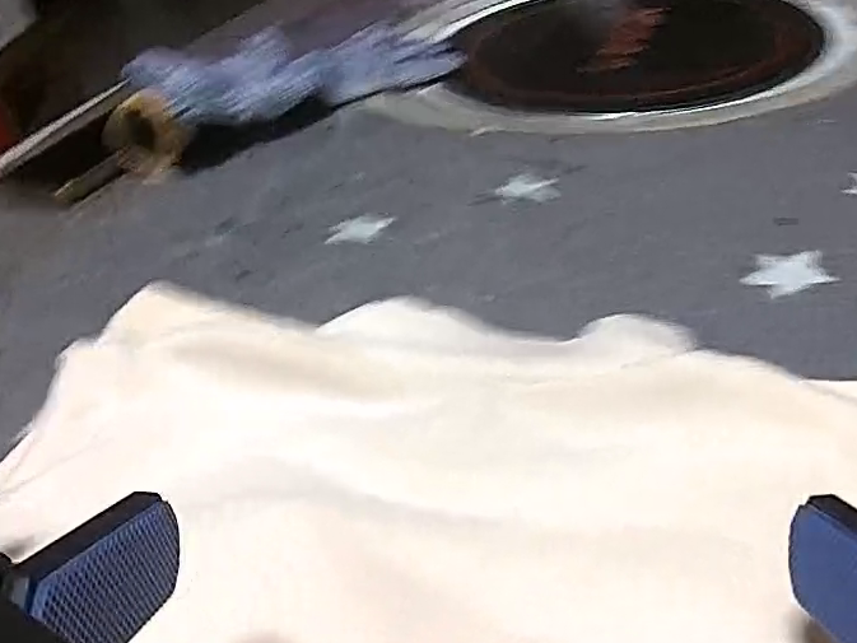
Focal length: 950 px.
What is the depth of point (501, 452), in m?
0.234
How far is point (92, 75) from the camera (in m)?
3.152
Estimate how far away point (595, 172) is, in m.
0.395
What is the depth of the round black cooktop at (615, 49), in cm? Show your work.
Real size ≈ 21.3 cm
Endpoints: (465, 55), (827, 41)
Apparent size = √((827 - 465)² + (55 - 41)²) = 362 px
Distance from the camera = focal length × real size / apparent size = 950 × 21.3 / 362 = 55.9 cm
